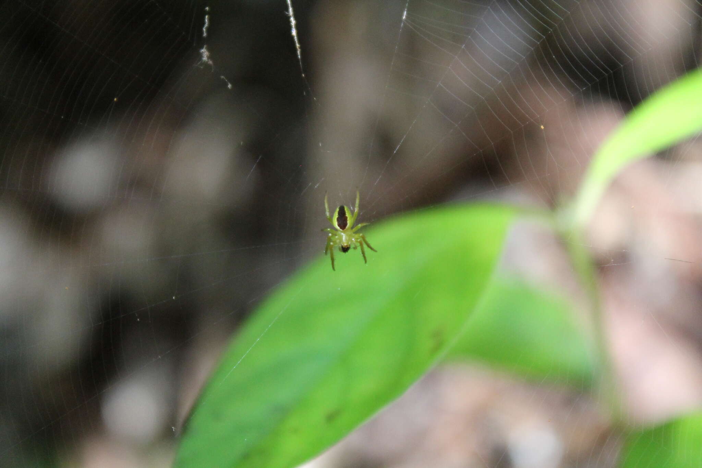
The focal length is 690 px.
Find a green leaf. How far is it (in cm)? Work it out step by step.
Position in the image: (527, 335)
Edges: (474, 314), (594, 360)
Span in the image = √((594 - 474)² + (360 - 314)²) = 129 px
Actual span ≈ 2.4 cm
Depth = focal length × actual span / span in the image = 690 × 2.4 / 129 = 12.8 cm
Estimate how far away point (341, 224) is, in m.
0.18
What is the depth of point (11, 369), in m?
0.18
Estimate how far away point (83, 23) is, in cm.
18.6
